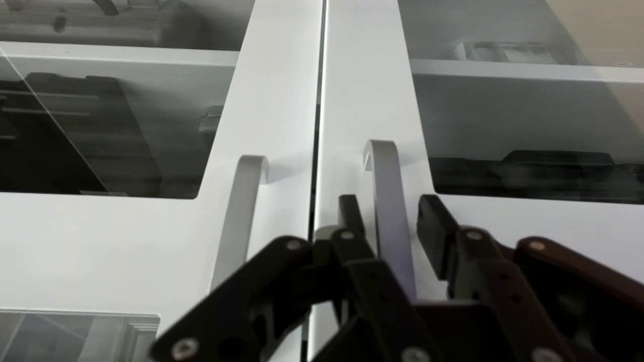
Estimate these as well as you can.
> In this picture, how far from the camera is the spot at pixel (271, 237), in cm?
18.6 centimetres, roughly.
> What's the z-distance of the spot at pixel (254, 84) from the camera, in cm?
That's 26.3 centimetres.
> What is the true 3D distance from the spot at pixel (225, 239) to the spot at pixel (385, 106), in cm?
Straight line: 13.4 centimetres.
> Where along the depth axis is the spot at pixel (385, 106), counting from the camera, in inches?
Approximately 9.4 inches.
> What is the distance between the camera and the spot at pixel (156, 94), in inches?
That's 15.9 inches.
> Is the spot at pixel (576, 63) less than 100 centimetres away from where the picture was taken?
Yes
